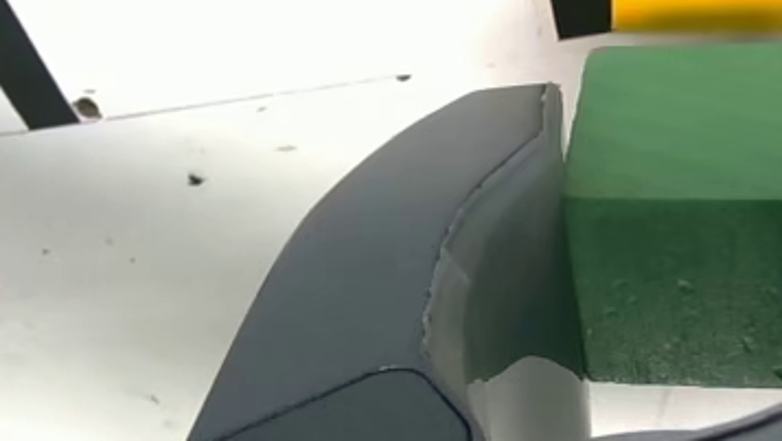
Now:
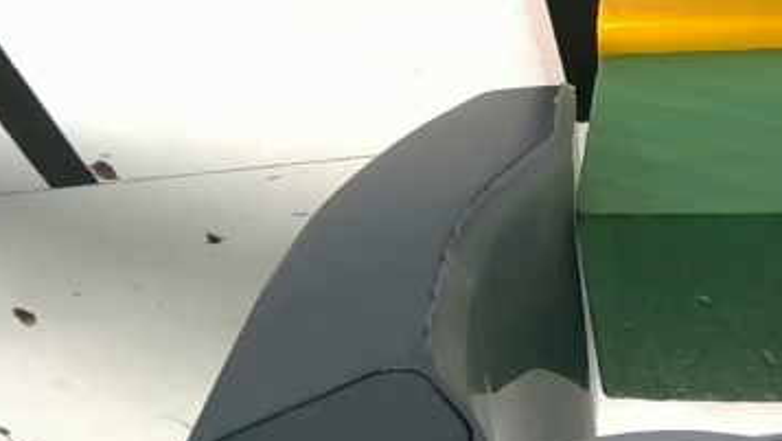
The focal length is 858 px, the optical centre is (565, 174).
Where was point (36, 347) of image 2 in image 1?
out of view
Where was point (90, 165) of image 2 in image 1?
[73, 103]
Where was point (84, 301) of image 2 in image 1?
[52, 259]
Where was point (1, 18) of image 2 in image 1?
out of view
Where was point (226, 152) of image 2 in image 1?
[215, 84]
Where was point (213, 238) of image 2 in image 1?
[195, 179]
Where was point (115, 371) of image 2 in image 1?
[78, 340]
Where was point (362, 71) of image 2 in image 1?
out of view
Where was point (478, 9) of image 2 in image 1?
out of view
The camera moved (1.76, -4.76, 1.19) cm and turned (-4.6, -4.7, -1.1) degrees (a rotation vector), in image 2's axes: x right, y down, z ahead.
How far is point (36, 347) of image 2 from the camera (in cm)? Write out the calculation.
Same point in image 1: out of view, so can't triangulate
Depth by eye ≈ 35.8 cm
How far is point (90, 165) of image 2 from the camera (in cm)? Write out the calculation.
Same point in image 1: (73, 103)
Lens distortion: small
Corrected for the turn = (73, 103) rotated by (4.6, 4.7, 1.1) degrees = (160, 29)
Disparity in y = 29 − 165 = -136 px
Pixels from centre = 29 − 174 = -145 px
Depth = (focal length × move down − pixels from centre × move ahead) / disparity = (858 × (-4.76) − (-145) × 1.19) / (-136) = (-4084.08 − (-172.55)) / (-136) = -3911.53 / (-136) = 28.8 cm
